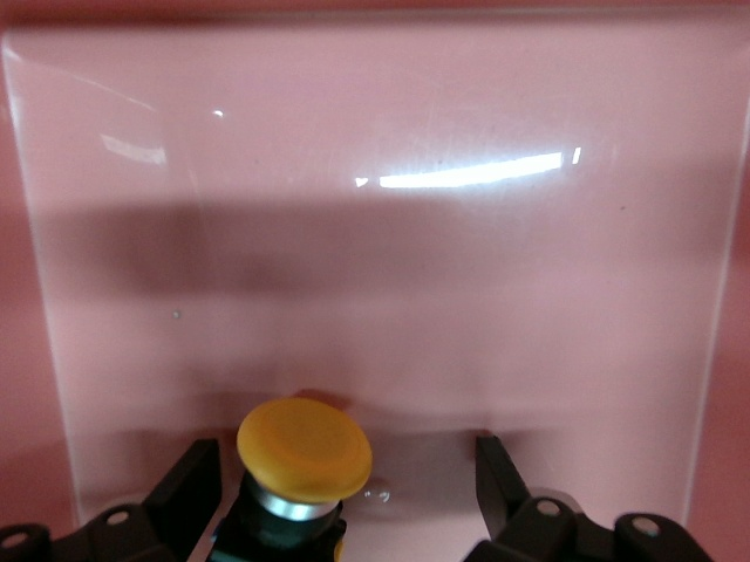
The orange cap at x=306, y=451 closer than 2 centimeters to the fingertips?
No.
